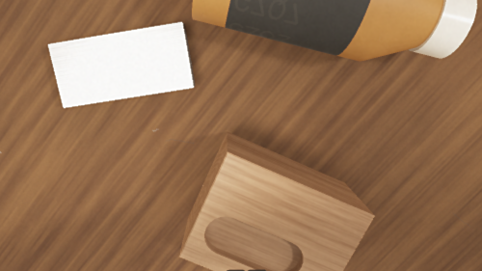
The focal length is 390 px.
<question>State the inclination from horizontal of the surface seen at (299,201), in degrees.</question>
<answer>0 deg</answer>
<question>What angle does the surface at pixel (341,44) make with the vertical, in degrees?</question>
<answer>31 deg</answer>
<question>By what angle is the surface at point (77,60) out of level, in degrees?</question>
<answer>0 deg</answer>
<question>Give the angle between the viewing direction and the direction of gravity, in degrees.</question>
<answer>12 deg</answer>
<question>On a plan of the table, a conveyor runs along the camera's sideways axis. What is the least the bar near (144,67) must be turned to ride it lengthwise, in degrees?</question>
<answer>8 deg</answer>
